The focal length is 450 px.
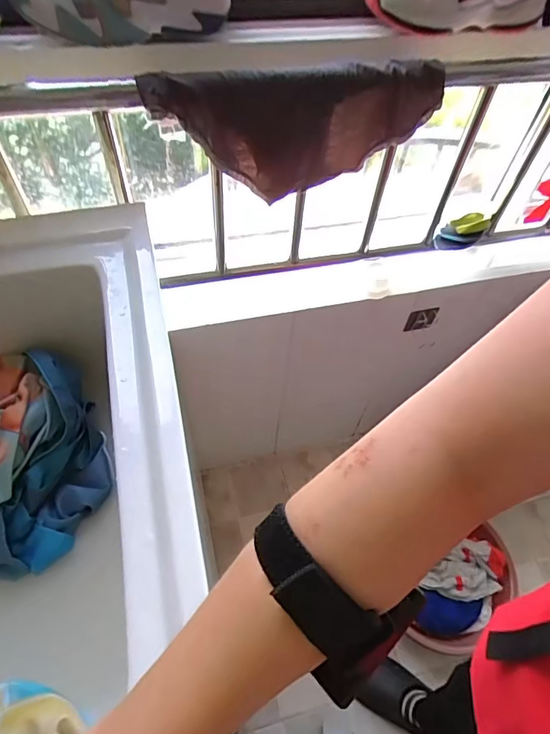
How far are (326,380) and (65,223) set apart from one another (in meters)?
0.920

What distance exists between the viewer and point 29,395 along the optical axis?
1.674ft

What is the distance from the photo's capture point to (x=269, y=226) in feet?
2.891

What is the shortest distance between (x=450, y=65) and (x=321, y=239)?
0.418m

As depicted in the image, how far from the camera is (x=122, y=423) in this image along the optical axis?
1.327 ft

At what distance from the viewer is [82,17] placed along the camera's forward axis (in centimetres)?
48.6

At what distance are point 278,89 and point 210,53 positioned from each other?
92 mm

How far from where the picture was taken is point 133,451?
0.386 metres

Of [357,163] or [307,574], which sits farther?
[357,163]

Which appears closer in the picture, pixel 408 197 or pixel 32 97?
pixel 32 97

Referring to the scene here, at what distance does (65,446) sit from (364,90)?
57.8 cm

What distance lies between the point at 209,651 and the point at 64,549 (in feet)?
1.211

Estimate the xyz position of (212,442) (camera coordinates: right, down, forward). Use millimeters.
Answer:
(-178, 213, 1287)

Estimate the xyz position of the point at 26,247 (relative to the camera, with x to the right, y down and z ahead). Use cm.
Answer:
(-28.5, -13.7, 51.9)

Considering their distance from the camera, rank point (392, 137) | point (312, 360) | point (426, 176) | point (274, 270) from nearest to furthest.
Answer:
point (392, 137)
point (274, 270)
point (312, 360)
point (426, 176)

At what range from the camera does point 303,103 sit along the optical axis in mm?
572

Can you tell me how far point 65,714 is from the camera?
0.273 meters

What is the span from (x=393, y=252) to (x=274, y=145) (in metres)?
0.344

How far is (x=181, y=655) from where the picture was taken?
0.201 m

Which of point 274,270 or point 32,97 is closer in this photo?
point 32,97

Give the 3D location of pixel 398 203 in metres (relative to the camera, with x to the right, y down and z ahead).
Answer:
(0.412, -0.545, 1.513)

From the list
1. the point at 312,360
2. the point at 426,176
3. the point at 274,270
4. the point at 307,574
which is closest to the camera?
the point at 307,574

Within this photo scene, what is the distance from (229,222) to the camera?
2.949 feet
